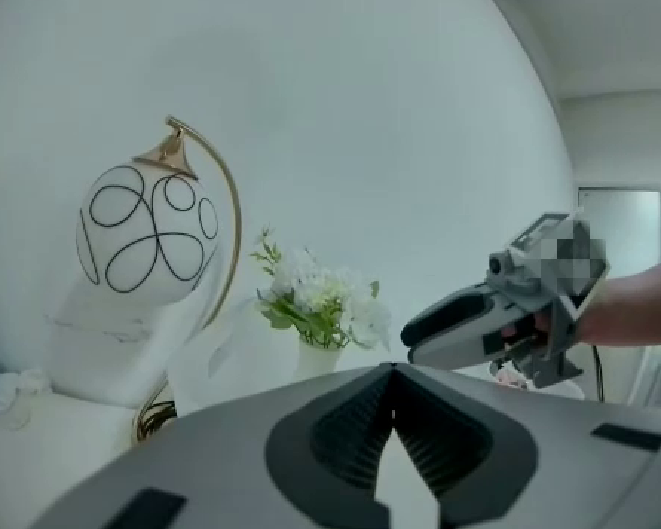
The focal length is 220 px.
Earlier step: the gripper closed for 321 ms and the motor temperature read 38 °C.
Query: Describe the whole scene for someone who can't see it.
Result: A pale room with a plain wall is seen from just behind a gripper with dark, ribbed jaws. In front of it are a lamp on a curved gold-coloured stand and a white pot of blooms with green leaves. On the right, a person's arm reaches in holding a second grey gripper device.
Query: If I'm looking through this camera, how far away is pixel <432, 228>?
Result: 51.7 centimeters
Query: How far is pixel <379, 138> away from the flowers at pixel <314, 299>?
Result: 36.7 centimeters
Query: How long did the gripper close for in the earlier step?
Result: The gripper closed for 321 ms.
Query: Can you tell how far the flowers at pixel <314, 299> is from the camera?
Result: 22.3 centimeters
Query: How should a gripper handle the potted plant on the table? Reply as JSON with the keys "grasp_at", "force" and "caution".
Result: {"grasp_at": "the sides of the pot", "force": "gentle but steady", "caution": "keep it upright and avoid crushing the petals or leaves"}
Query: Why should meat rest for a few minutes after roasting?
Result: Resting helps the meat hold on to its juices when it is cut.
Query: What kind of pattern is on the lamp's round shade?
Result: Dark looping lines
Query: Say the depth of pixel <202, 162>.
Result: 23.3 centimeters
